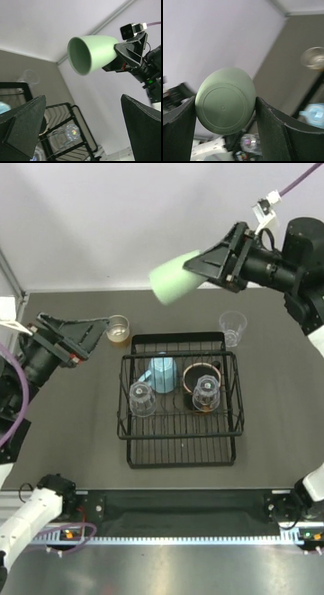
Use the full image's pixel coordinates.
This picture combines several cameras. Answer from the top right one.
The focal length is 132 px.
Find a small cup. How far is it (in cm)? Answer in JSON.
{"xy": [315, 57], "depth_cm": 52.1}
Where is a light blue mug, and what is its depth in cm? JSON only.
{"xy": [321, 115], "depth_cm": 35.6}
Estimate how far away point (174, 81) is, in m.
0.748
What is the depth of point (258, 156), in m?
0.624
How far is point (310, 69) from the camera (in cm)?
56.1
